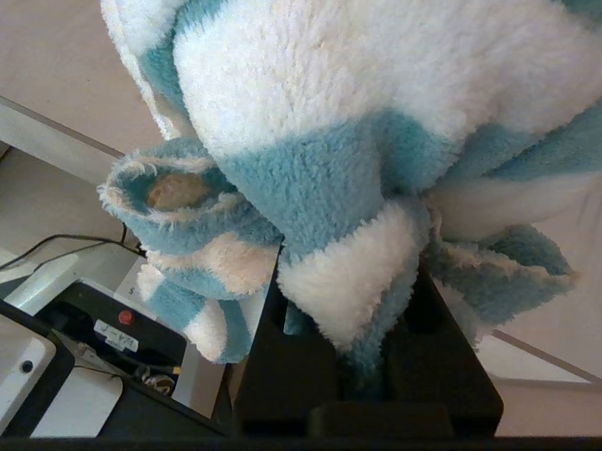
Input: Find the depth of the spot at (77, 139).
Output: 36.7 cm
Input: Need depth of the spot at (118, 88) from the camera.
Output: 37.8 cm
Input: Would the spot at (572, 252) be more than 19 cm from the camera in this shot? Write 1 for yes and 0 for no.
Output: 1
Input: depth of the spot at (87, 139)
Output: 36.4 cm
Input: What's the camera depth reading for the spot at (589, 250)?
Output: 39.5 cm
